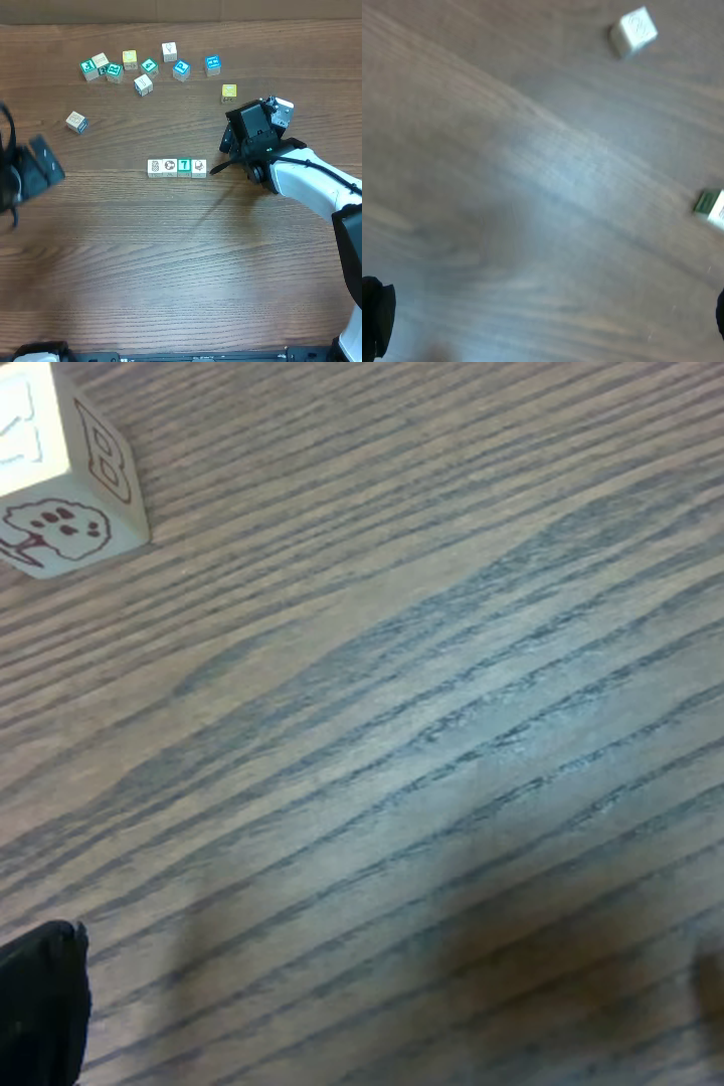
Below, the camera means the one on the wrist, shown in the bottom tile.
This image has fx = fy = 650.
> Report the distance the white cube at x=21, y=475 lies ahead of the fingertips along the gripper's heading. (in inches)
Around 2.4 inches to go.
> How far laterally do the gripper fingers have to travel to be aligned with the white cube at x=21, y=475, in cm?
About 8.1 centimeters left.
